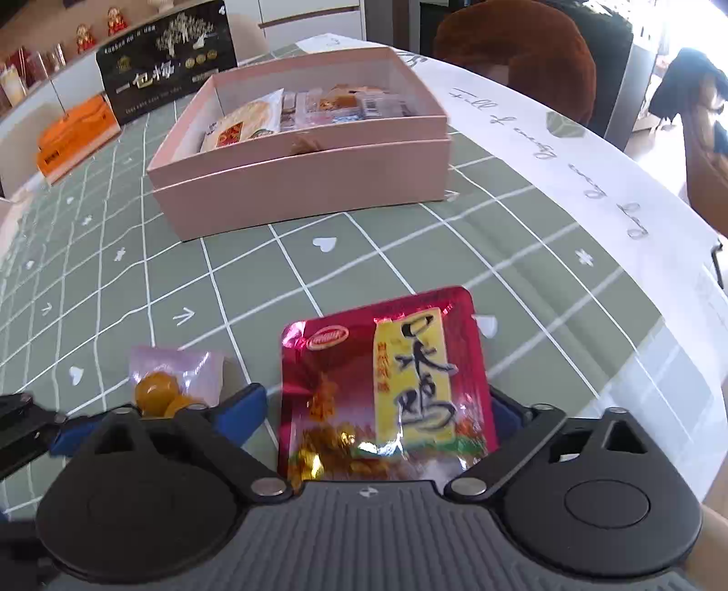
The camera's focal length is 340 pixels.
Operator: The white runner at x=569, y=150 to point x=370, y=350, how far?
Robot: 0.292 m
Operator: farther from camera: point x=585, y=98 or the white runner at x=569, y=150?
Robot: point x=585, y=98
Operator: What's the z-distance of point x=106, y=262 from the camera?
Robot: 0.221 m
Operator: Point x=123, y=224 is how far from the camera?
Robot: 0.246 m
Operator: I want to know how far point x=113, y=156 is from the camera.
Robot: 0.335 m
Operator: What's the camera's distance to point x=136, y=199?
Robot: 0.264 m
